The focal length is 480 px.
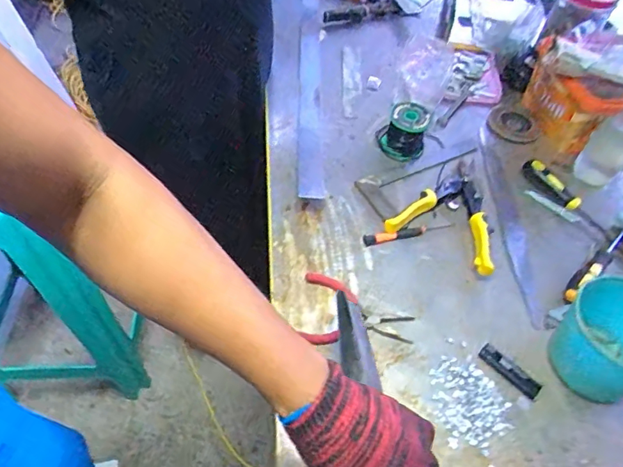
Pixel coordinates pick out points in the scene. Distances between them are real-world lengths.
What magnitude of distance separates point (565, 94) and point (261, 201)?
1.810 feet

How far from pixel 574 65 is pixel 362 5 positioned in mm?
492

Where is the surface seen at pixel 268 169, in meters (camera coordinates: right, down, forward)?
(-0.071, -0.107, 0.805)

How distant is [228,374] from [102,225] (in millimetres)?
1070

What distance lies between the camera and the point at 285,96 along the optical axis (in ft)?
2.98

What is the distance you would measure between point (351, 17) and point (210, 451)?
110.3 cm

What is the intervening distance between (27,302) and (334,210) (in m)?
1.12

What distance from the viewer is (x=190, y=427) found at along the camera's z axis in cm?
125.7

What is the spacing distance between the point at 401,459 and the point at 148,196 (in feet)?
0.89

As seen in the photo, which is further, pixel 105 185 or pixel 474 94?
pixel 474 94

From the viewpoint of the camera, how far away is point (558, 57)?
813 millimetres

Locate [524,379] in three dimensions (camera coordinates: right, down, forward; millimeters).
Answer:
(263, 180, 596)

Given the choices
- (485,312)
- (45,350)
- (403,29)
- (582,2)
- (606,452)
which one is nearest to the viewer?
(606,452)

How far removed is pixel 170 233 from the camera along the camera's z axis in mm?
358

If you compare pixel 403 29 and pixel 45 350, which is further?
pixel 45 350

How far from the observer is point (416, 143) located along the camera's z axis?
0.80 metres

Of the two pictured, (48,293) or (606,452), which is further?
(48,293)

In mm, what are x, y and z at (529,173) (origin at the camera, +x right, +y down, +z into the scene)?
(364, -101, 805)

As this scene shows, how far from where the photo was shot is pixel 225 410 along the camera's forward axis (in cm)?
127.9

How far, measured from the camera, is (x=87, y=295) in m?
1.00

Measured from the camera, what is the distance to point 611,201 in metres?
0.79

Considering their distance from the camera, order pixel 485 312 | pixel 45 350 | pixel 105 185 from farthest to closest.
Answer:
pixel 45 350
pixel 485 312
pixel 105 185

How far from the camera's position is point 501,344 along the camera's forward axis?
2.038ft
